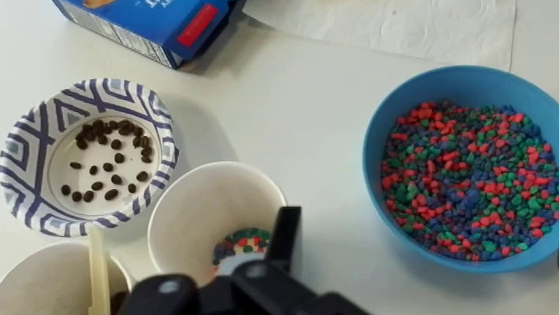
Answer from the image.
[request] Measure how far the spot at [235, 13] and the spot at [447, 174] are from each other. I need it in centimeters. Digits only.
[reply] 28.1
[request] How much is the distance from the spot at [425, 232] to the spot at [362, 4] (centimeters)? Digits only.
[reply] 26.8
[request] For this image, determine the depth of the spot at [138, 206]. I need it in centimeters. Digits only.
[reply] 40.1
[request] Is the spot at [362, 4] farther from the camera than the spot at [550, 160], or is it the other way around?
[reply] spot at [362, 4]
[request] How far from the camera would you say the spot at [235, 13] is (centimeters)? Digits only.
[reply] 52.1
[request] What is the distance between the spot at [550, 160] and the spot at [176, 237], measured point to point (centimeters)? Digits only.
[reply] 29.9
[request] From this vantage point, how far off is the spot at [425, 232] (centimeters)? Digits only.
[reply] 36.1
